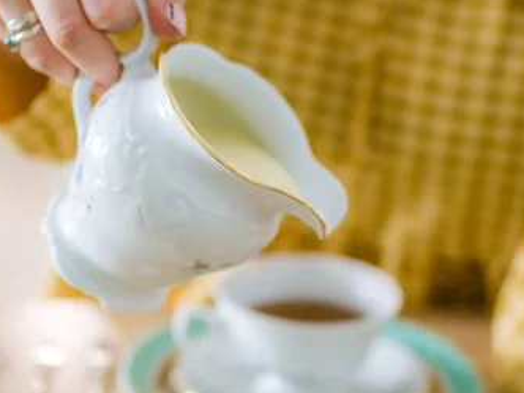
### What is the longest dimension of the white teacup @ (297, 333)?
11.9 centimetres.

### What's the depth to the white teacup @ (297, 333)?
81.0 centimetres.

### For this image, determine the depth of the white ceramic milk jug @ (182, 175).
64.5 centimetres.

